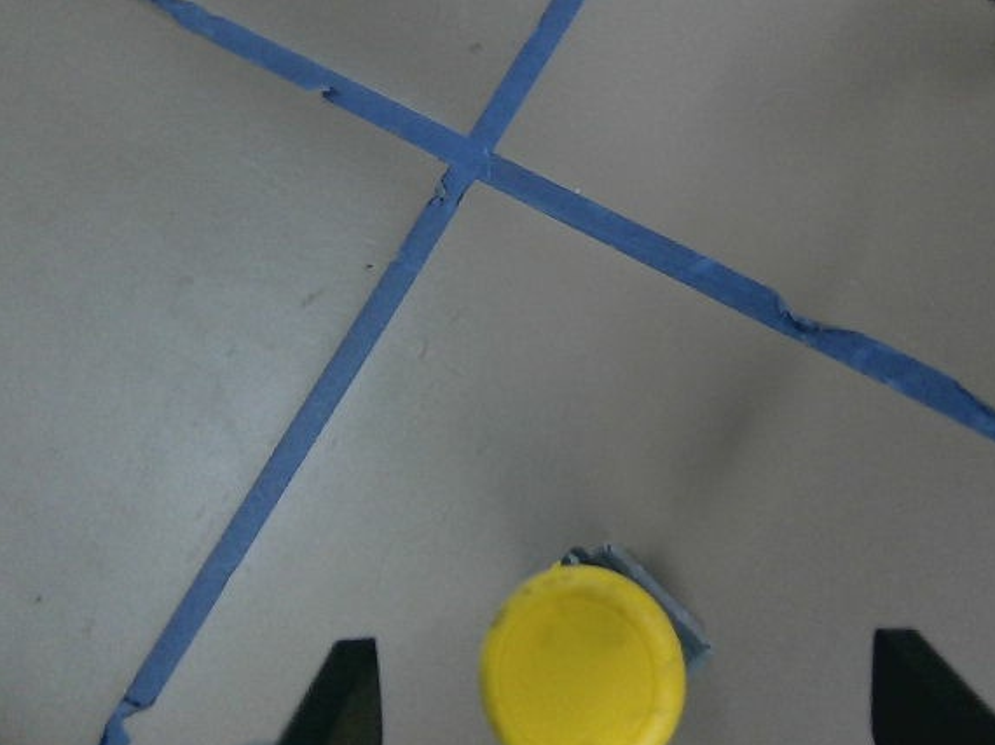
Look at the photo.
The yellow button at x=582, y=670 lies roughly 1.4cm from the fingertips.
